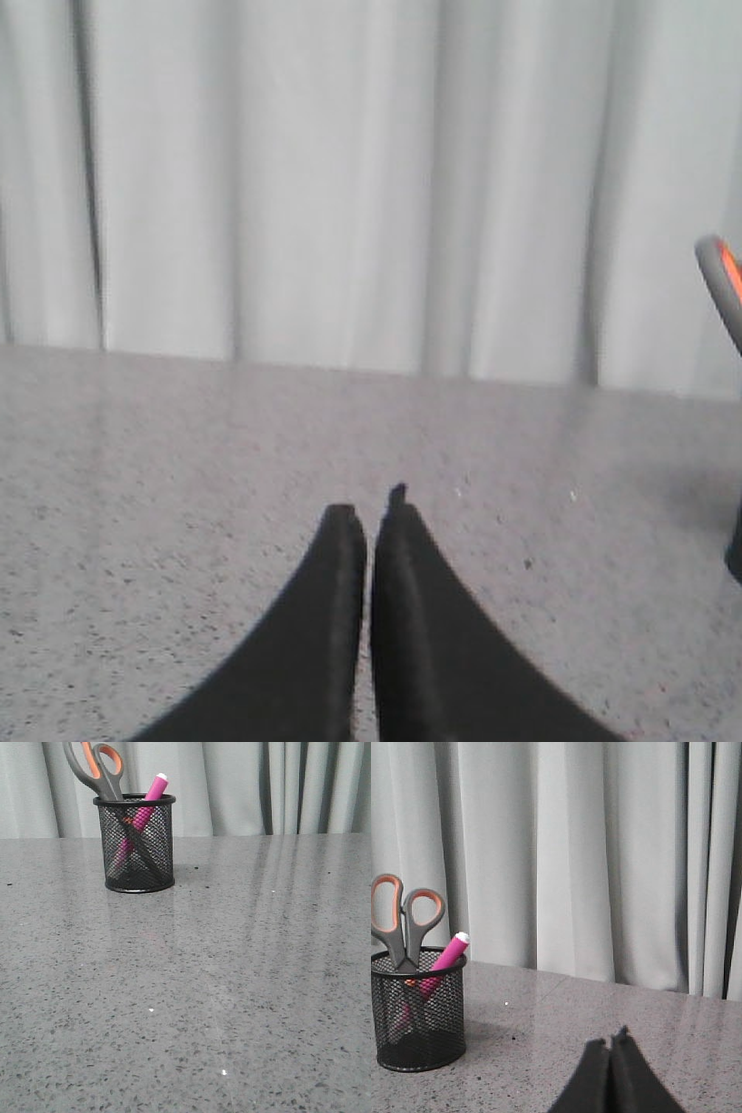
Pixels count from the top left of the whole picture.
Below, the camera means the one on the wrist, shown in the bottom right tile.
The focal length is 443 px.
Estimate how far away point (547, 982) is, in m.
0.665
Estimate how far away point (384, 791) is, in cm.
74.0
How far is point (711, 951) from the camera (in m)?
0.655
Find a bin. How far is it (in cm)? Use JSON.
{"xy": [416, 1009], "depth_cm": 41.3}
